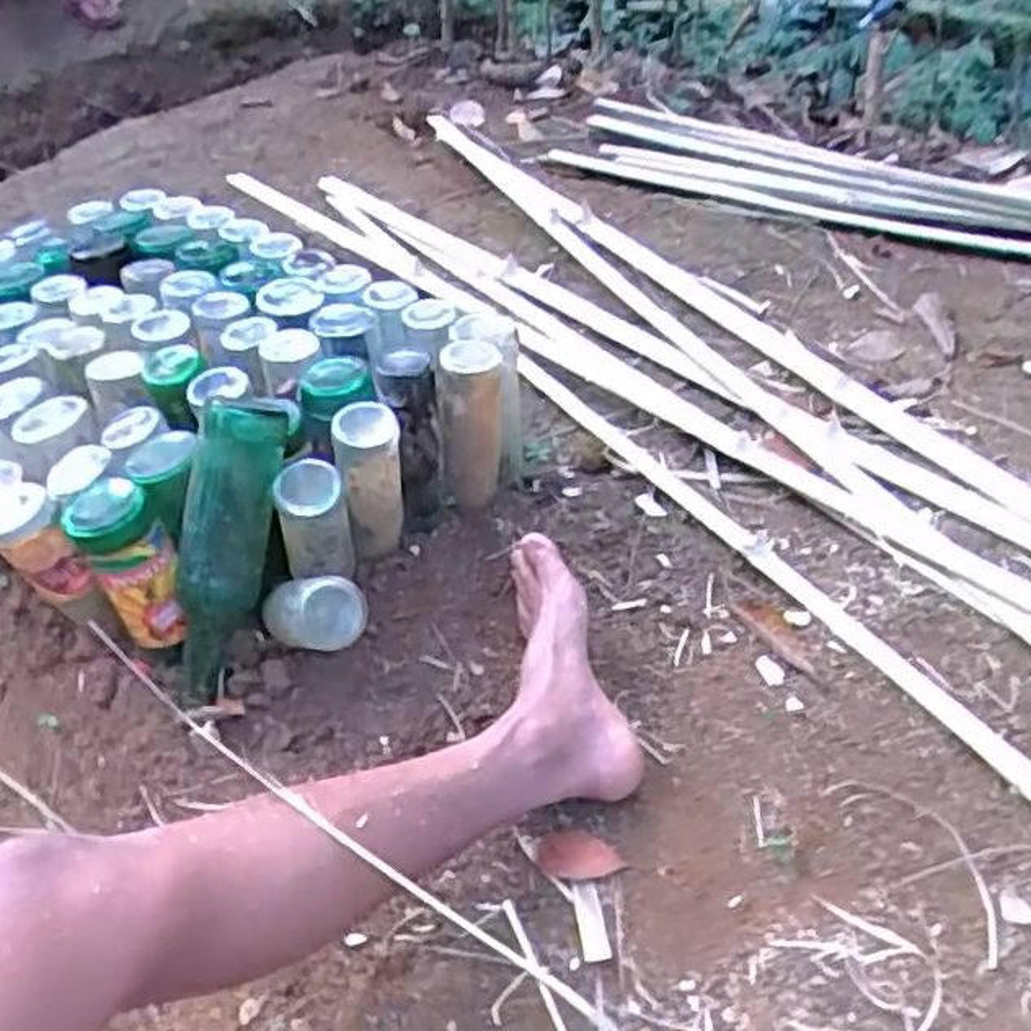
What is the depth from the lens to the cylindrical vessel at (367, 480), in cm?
90.9
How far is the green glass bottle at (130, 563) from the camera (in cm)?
83.4
